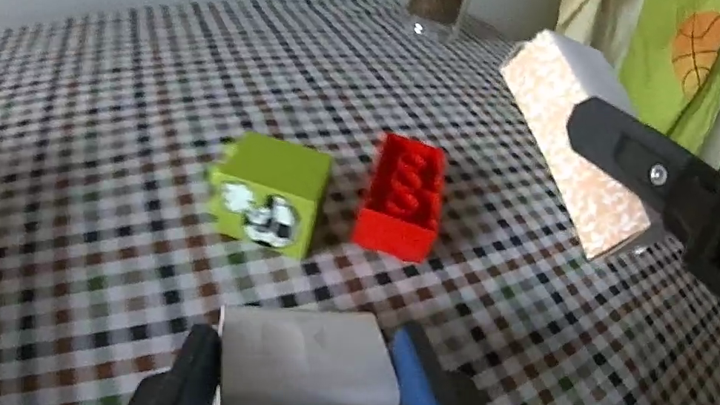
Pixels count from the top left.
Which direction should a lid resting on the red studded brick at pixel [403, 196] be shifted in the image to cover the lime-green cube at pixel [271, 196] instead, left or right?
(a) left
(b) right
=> (a) left
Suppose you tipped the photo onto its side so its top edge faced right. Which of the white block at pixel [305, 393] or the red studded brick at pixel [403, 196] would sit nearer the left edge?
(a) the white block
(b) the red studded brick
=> (a) the white block
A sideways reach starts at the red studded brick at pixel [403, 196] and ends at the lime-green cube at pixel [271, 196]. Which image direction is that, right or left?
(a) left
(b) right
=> (a) left
